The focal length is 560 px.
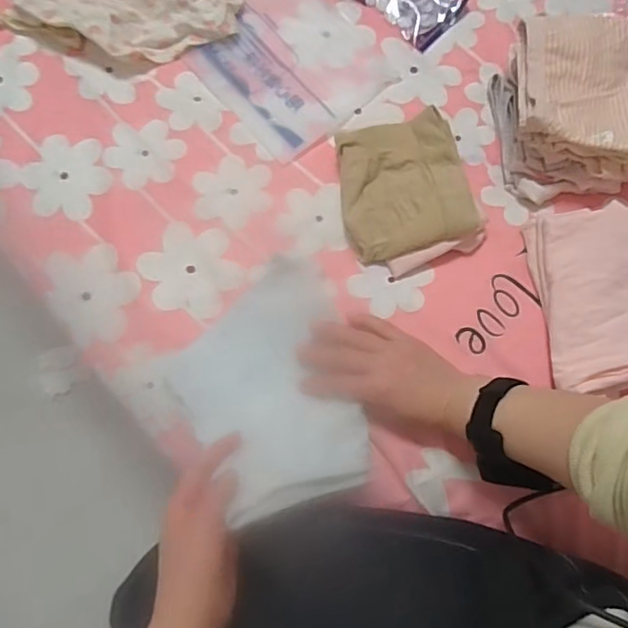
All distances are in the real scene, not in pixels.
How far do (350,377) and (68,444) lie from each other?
898mm

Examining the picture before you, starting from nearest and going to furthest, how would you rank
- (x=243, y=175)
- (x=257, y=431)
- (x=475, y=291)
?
(x=257, y=431)
(x=475, y=291)
(x=243, y=175)

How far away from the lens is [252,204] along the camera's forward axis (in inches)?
22.62

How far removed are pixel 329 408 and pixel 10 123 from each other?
1.419ft

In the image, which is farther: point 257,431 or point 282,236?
point 282,236

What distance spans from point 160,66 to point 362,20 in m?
0.214

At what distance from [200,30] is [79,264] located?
0.267 m

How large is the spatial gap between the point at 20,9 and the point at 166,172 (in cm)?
21.4

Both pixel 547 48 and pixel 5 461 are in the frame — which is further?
pixel 5 461

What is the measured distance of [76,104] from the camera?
612 millimetres

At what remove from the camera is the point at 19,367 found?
112.3 cm

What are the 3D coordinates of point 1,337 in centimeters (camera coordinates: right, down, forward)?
(-55.2, 4.6, 110.2)

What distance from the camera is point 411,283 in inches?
20.99

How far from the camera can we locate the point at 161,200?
1.906ft

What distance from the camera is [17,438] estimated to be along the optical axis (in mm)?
1136

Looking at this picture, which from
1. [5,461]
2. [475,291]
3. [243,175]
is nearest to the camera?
[475,291]

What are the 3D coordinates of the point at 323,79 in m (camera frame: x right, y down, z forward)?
(0.014, -0.237, 0.588)

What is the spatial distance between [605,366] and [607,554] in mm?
156

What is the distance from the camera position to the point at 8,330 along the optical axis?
3.626 ft

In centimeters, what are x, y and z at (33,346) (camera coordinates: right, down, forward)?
(-50.9, 6.4, 112.5)

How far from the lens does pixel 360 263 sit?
21.21 inches

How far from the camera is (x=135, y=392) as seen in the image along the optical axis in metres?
0.559
